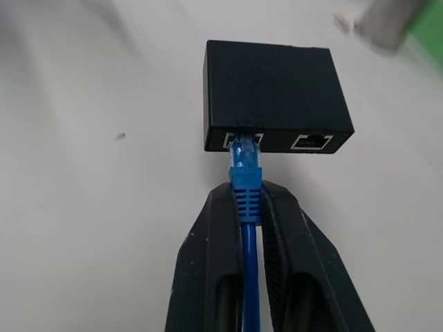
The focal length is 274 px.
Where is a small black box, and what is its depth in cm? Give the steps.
Position in the image: (273, 94)
Endpoints: (204, 95), (344, 98)
Size in the image = √((344 - 204)² + (98 - 95)²) = 140 px
Real size ≈ 5.8 cm
Distance from the camera = focal length · real size / size in the image = 274 · 5.8 / 140 = 11.4 cm
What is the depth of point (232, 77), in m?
0.11
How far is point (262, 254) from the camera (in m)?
0.13
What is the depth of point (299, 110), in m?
0.10
